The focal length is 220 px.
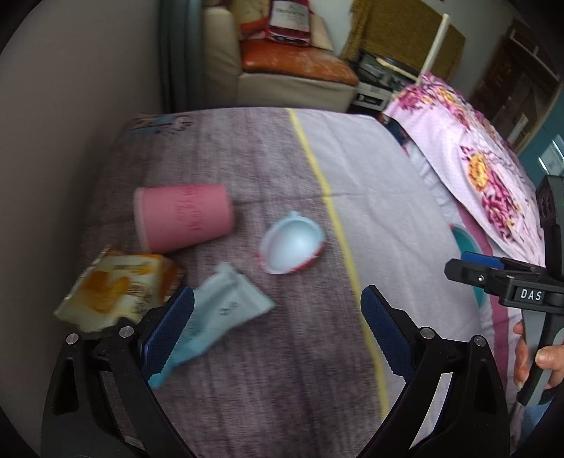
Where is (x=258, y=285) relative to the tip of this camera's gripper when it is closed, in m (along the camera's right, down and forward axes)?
(-0.018, 0.022, 0.084)

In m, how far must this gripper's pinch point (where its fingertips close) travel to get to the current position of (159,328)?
0.076

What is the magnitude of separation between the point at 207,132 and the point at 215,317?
282 mm

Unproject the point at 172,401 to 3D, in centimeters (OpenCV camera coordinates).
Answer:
(-9.8, 16.5, 14.0)

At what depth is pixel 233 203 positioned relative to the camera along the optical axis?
0.254 m

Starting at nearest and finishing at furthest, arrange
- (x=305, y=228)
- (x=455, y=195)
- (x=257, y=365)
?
1. (x=257, y=365)
2. (x=305, y=228)
3. (x=455, y=195)

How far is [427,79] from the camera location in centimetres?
60.1

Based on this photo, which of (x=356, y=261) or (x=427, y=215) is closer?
(x=356, y=261)

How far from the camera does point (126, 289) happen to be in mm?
137

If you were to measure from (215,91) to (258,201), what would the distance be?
0.896 meters

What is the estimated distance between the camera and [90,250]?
0.192m

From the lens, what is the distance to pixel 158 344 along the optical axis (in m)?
0.066

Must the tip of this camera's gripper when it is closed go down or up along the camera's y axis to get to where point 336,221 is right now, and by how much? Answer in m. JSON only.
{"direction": "up", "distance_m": 0.045}

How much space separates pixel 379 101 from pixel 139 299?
176.1 cm

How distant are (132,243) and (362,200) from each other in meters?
0.308

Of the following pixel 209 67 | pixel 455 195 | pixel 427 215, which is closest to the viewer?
pixel 427 215

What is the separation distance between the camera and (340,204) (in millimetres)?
282

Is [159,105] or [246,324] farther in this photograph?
[159,105]

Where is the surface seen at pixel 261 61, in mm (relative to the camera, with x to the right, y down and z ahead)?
(-65, -783, 783)

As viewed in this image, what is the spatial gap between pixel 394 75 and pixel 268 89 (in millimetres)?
1126

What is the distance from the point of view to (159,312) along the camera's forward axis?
0.079m

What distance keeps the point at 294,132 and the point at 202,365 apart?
0.360 metres

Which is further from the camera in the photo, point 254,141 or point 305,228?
point 254,141

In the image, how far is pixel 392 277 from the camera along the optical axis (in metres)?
0.243

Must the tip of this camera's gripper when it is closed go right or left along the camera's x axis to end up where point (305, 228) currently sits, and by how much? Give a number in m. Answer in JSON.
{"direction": "right", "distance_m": 0.032}

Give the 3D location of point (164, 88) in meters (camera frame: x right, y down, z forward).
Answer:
(-0.523, -0.659, 0.759)

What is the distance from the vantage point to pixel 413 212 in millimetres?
307
